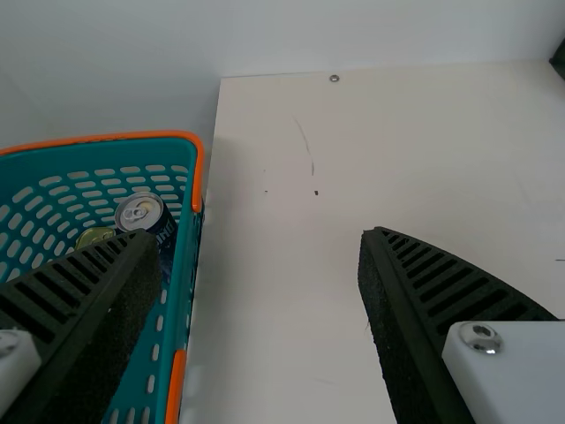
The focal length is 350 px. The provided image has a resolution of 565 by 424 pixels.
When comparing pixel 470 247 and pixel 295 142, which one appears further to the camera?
pixel 295 142

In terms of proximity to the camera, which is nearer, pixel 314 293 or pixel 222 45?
pixel 314 293

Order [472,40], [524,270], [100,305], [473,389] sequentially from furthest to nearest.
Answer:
[472,40]
[524,270]
[100,305]
[473,389]

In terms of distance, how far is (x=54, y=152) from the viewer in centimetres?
41.6

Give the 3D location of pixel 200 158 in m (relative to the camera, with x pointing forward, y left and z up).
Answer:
(0.352, 0.084, 0.049)

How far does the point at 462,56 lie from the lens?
0.50m

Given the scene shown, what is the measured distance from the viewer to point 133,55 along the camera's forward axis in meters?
0.49

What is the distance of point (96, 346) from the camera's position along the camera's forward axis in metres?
0.08

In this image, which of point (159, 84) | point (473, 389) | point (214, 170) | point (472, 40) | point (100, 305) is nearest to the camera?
point (473, 389)

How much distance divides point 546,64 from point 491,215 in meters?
0.30

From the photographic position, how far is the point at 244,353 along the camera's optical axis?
0.31m

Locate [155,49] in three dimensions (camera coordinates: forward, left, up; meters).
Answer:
(0.485, 0.180, 0.224)

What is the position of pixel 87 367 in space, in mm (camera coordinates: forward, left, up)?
(73, 42, -34)

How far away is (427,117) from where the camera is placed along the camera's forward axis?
454 millimetres

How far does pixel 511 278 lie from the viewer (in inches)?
12.99

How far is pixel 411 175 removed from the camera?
404 millimetres

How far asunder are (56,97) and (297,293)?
1.660ft

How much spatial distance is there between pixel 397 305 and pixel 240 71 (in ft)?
1.63

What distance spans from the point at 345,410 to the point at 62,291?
26.5cm

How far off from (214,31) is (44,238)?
0.36 meters

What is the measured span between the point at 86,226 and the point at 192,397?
335 mm

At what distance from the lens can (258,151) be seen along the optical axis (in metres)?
0.44

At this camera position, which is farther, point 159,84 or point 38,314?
point 159,84
